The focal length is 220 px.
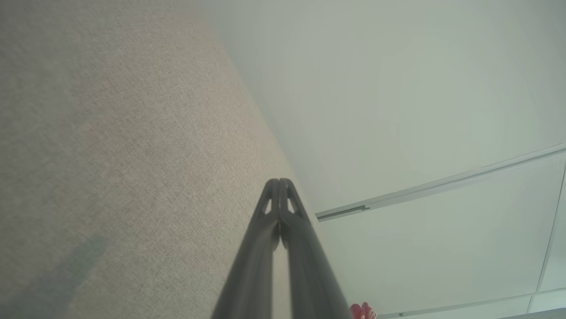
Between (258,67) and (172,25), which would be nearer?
(172,25)

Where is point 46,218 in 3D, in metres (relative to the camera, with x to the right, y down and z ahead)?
(-0.127, 0.026, 0.109)

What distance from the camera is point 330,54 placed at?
65.4 cm

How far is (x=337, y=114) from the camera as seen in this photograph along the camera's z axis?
0.751 meters

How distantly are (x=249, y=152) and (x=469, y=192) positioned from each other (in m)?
0.925

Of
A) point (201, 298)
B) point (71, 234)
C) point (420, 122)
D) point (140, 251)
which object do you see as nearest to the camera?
point (71, 234)

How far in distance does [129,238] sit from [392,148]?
0.824 metres

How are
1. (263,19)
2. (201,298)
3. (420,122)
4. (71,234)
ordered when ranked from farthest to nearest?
(420,122)
(263,19)
(201,298)
(71,234)

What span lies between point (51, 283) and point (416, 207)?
1.045 m

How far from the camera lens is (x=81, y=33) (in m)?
0.149

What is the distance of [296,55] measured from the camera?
2.181ft

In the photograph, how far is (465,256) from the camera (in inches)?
38.03

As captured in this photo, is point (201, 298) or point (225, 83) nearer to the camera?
point (201, 298)

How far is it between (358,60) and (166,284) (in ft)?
2.356

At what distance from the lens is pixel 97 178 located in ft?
0.442

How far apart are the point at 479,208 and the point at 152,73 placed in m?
1.140

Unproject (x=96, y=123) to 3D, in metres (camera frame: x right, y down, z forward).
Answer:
(-0.128, -0.031, 0.142)

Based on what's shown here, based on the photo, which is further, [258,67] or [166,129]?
[258,67]

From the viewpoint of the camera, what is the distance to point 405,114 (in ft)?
2.342

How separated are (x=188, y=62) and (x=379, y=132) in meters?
0.677

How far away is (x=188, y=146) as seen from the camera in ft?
0.701

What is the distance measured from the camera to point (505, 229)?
2.758 ft

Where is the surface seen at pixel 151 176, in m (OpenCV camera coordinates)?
(-0.104, 0.005, 0.169)
